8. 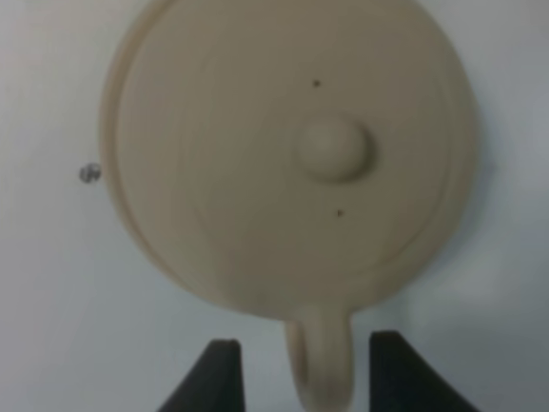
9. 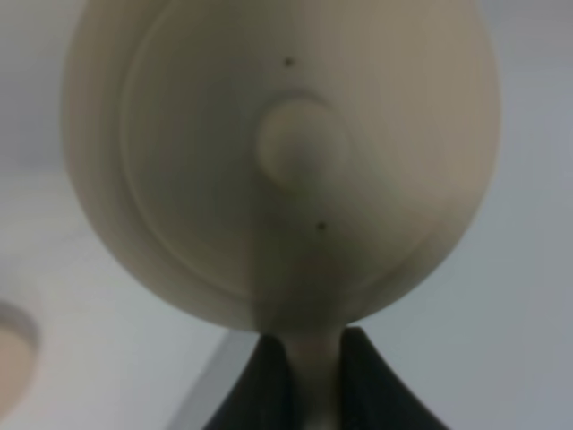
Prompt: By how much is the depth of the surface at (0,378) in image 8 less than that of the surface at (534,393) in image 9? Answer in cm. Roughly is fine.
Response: 12 centimeters

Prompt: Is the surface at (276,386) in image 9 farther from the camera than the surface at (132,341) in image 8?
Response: No

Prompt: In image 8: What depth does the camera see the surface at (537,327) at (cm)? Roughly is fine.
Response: 19 centimeters

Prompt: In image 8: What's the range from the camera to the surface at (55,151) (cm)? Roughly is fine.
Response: 17 centimeters

